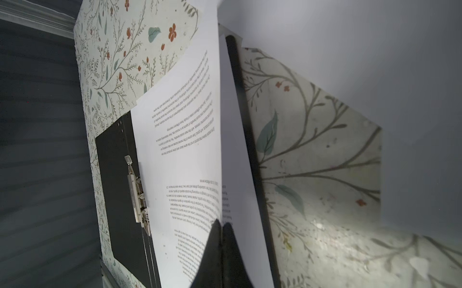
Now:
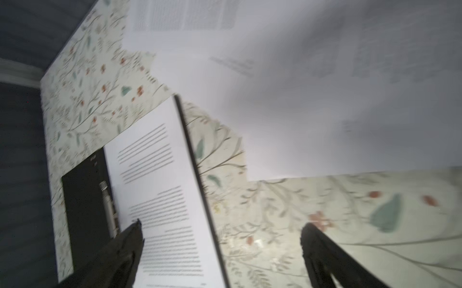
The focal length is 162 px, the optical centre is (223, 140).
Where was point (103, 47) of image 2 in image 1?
out of view
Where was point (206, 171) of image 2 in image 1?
[276, 178]
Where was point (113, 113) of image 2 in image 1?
[139, 68]
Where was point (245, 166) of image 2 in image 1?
[376, 193]
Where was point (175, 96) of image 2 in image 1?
[227, 37]
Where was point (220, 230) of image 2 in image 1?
[287, 278]
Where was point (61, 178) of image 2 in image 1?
[95, 139]
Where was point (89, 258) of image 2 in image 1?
[120, 226]
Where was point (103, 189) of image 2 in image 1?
[129, 163]
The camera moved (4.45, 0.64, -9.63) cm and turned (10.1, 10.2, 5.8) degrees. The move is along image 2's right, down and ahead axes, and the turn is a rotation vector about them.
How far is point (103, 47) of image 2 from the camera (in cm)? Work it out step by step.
In image 1: out of view, so can't triangulate
Depth by eye: about 34.9 cm
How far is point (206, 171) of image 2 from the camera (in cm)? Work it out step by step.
In image 1: (276, 178)
Lens distortion: small
Without the rotation = (276, 178) rotated by (-10.1, -10.2, -5.8) degrees = (253, 203)
Disparity in x = 253 - 206 = 47 px
Pixels from centre = 253 - 223 = 30 px
Depth = (focal length * move right - pixels from centre * move ahead) / disparity = (162 * 4.45 - 30 * (-9.63)) / 47 = (720.9 - (-288.9)) / 47 = 1009.8 / 47 = 21.5 cm
